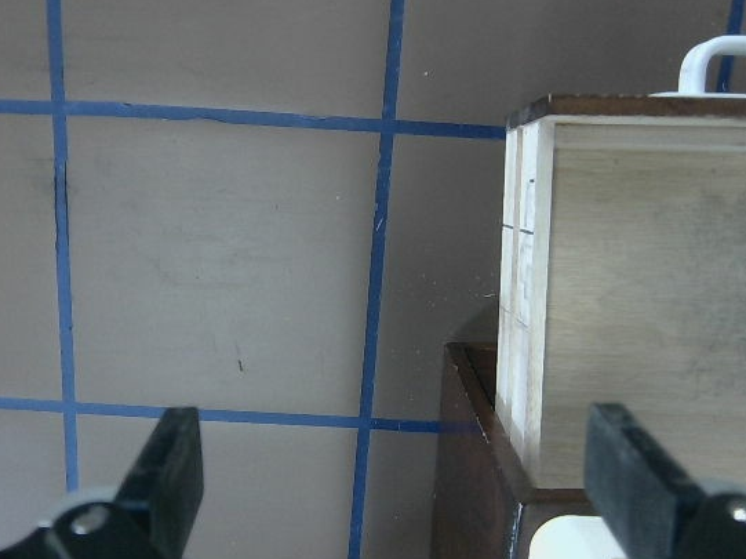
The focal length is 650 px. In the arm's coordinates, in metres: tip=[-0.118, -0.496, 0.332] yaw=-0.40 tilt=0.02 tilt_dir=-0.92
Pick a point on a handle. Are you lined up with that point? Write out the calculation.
Handle: at (745, 46)
Where the gripper would land: (363, 211)
Offset right in the picture ≈ 0.192 m
Offset up in the picture ≈ 0.103 m
Picture right, in the arm's axes = (cos(yaw), sin(yaw)) = (cos(-0.40), sin(-0.40)) = (0.921, -0.389)
Picture up, in the arm's axes = (-sin(yaw), cos(yaw)) = (0.389, 0.921)
Move = offset right × picture right + offset up × picture up = 0.192 × (0.921, -0.389) + 0.103 × (0.389, 0.921) = (0.217, 0.020) m
New position = tip + move = (-0.118, -0.496) + (0.217, 0.020) = (0.099, -0.476) m
Length of the move = √(0.217² + 0.020²) = 0.218 m
Lined up (within 0.02 m)? 0.218 ≥ 0.02, so no
